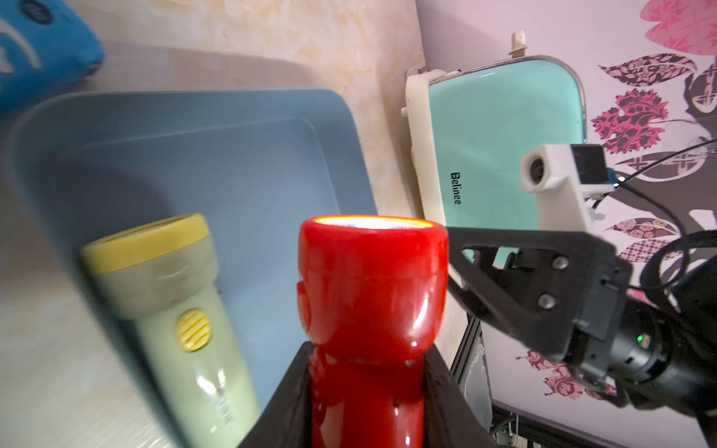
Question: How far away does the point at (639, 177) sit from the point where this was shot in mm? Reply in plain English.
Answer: The point at (639, 177) appears at a camera distance of 428 mm.

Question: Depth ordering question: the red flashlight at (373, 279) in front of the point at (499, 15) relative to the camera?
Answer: yes

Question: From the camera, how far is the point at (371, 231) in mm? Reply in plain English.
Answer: The distance from the camera to the point at (371, 231) comes out to 64 mm.

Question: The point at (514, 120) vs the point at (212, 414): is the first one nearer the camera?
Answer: no

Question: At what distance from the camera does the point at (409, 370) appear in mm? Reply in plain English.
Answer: The distance from the camera to the point at (409, 370) comes out to 70 mm.

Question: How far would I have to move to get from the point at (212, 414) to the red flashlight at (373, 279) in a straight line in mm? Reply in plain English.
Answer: In the real scene, the point at (212, 414) and the red flashlight at (373, 279) are separated by 124 mm, point to point.

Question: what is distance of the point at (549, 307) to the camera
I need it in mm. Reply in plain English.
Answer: The range from the camera to the point at (549, 307) is 135 mm.

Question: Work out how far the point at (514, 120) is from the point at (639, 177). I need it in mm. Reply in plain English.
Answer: Going straight from the point at (514, 120) to the point at (639, 177) covers 337 mm.

